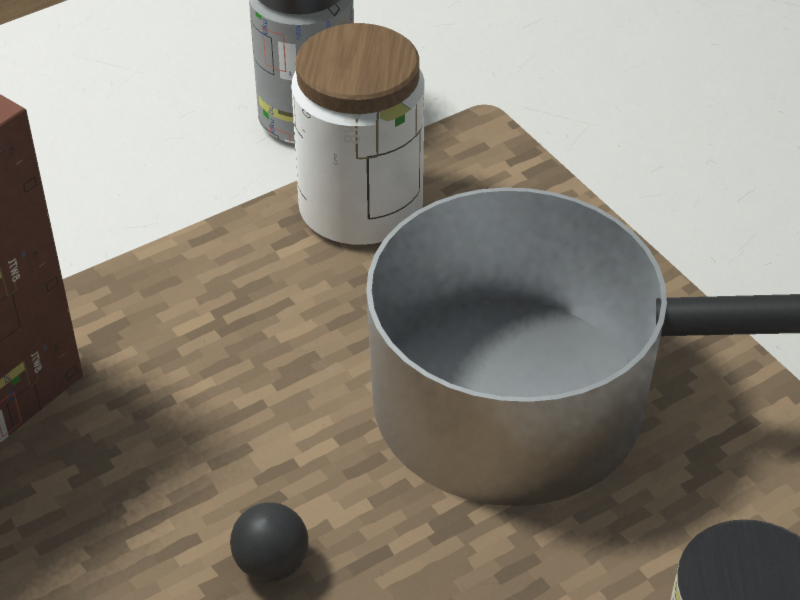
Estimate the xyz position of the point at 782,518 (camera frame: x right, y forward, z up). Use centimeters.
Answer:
(21.8, 90.9, -12.5)

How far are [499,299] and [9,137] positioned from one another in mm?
341

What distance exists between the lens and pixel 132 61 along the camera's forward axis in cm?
120.5

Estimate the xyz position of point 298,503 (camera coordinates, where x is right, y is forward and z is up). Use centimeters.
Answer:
(-5.8, 91.6, -11.7)

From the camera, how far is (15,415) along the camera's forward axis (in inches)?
37.23

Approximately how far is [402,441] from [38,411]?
0.22 metres

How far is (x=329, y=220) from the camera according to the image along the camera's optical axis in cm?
104.8

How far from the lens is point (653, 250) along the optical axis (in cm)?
106.2

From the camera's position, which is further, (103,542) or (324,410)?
(324,410)

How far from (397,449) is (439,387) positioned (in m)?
0.09

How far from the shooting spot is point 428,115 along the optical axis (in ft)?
3.81

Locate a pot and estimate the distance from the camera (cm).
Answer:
(526,333), 100.4 cm

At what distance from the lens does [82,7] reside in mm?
1253

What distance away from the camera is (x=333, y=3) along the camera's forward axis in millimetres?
1058

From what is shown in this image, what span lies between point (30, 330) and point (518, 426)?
288 millimetres

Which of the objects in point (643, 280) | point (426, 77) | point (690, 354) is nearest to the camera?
point (643, 280)

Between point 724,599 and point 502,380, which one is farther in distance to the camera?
point 502,380

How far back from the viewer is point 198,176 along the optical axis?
1.11 metres

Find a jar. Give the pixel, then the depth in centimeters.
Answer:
(358, 132), 98.8 centimeters
